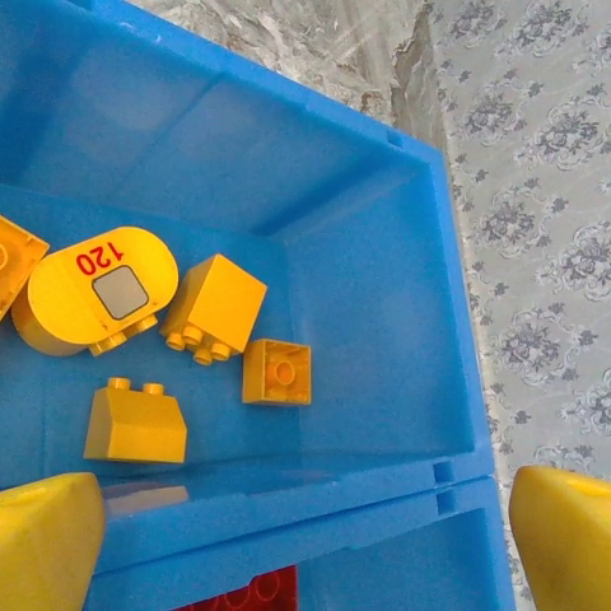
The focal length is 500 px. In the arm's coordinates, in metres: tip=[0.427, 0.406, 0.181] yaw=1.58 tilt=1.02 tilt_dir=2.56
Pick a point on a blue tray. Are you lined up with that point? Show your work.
Blue tray: pixel (402, 231)
Where the gripper would land if it went straight down: (192, 493)
Error right in the image ~ 0.114 m
Error up in the image ~ 0.118 m
Image right, in the arm's axes = (cos(yaw), sin(yaw)) = (cos(1.58), sin(1.58)) = (-0.009, 1.000)
Image up, in the arm's axes = (-sin(yaw), cos(yaw)) = (-1.000, -0.009)
Move = error right * image right + error up * image up = 0.114 * (-0.009, 1.000) + 0.118 * (-1.000, -0.009) = (-0.119, 0.113) m
New position = tip + move = (0.427, 0.406) + (-0.119, 0.113) = (0.308, 0.519) m
Length of the move = sqrt((-0.119)**2 + 0.113**2) = 0.164 m
Lined up (within 0.02 m)? 0.164 >= 0.02, so no
